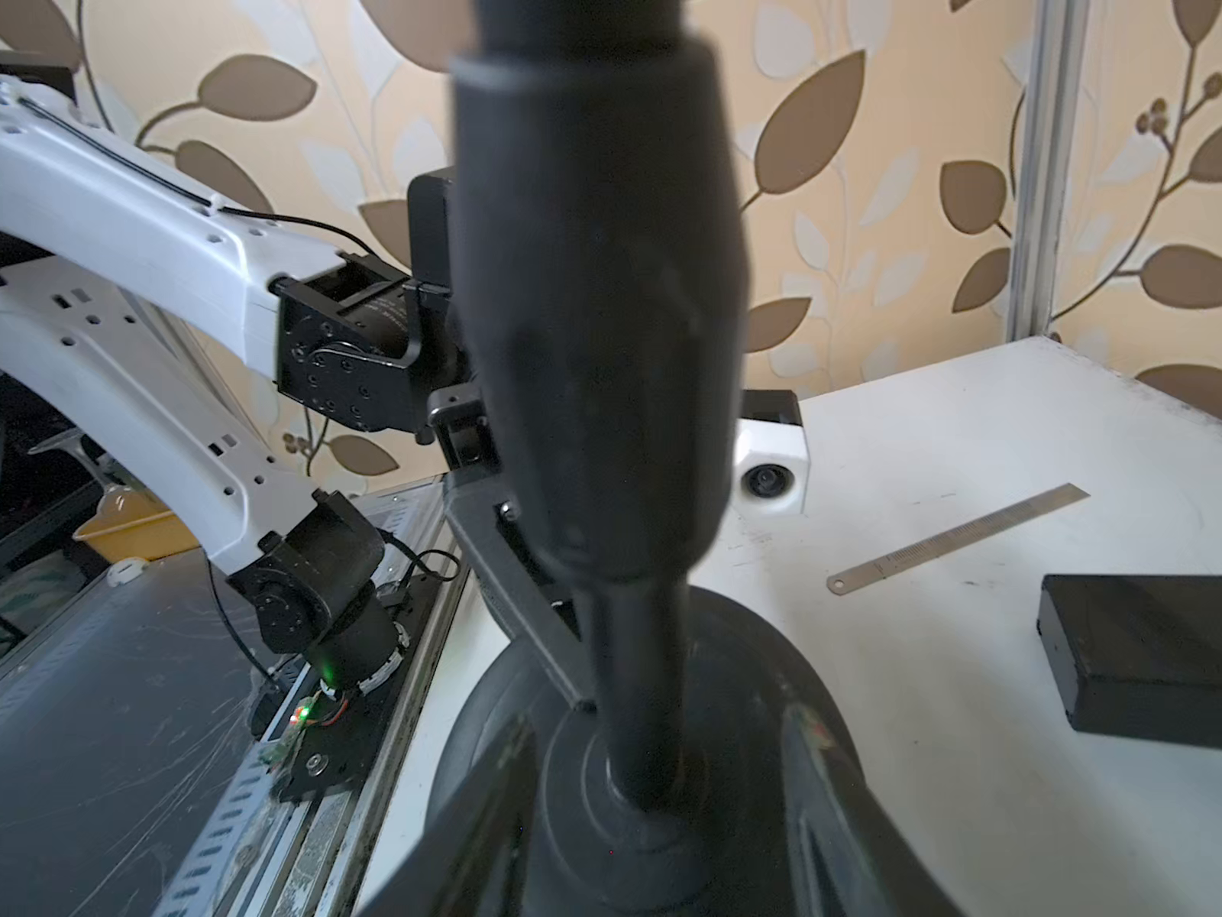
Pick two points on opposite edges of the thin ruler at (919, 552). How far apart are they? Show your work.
Physical size: about 21.7 cm
Endpoints: (828, 588), (1081, 489)
Size in the image = sqrt((1081 - 828)^2 + (588 - 489)^2) = 272 px
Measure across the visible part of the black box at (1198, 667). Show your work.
Physical size: about 8.3 cm
Endpoints: (1189, 743), (1210, 576)
Size in the image = sqrt((1210 - 1189)^2 + (743 - 576)^2) = 168 px
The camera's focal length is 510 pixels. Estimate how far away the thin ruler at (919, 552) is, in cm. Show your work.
Depth = focal length * physical size / size in the image = 510 * 21.7 / 272 = 40.7 cm
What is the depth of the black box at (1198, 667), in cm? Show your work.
Depth = focal length * physical size / size in the image = 510 * 8.3 / 168 = 25.2 cm
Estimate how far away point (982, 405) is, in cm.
53.4
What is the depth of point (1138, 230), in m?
0.491
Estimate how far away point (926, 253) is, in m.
0.619
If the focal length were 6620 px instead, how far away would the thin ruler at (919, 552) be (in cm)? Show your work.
Depth = focal length * physical size / size in the image = 6620 * 21.7 / 272 = 528.1 cm
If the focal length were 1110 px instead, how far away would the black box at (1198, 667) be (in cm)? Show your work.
Depth = focal length * physical size / size in the image = 1110 * 8.3 / 168 = 54.8 cm
